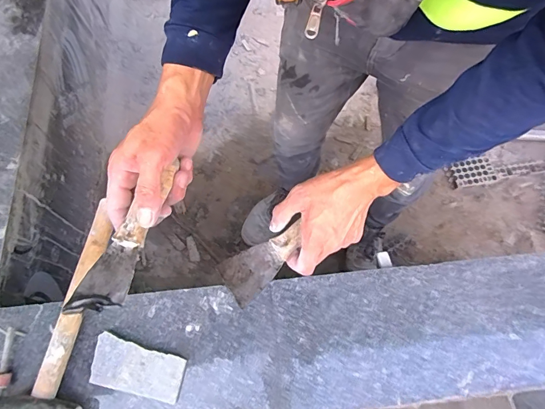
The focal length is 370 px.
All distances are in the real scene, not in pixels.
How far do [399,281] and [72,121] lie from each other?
87.9cm

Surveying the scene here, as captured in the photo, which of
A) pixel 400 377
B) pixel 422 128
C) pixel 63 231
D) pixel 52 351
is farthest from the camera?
pixel 63 231

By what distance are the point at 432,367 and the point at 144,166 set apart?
1.589 ft

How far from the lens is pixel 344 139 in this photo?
138.6cm

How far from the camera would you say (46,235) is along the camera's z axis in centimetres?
79.0

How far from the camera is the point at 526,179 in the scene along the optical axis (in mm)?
1383

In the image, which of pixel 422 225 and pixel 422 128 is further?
pixel 422 225

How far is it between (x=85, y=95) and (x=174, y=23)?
33.76 inches

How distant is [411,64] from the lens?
533 mm

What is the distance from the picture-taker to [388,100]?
634 mm

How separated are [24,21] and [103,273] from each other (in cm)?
68.0

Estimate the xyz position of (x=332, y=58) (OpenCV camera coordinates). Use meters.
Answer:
(0.099, -0.242, 0.591)

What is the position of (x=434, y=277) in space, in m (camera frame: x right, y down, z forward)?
(0.247, 0.109, 0.599)

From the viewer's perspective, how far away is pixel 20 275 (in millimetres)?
672

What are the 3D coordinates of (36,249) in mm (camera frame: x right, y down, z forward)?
(-488, 91, 738)

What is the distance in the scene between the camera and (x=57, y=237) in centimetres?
85.5

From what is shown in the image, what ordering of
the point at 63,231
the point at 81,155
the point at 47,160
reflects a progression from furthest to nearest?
the point at 81,155, the point at 63,231, the point at 47,160

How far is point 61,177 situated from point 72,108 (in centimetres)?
22.0

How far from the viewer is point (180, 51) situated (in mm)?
354

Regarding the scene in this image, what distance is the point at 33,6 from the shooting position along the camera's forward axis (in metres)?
0.712

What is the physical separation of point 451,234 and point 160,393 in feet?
3.593

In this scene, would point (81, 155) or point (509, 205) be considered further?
point (509, 205)
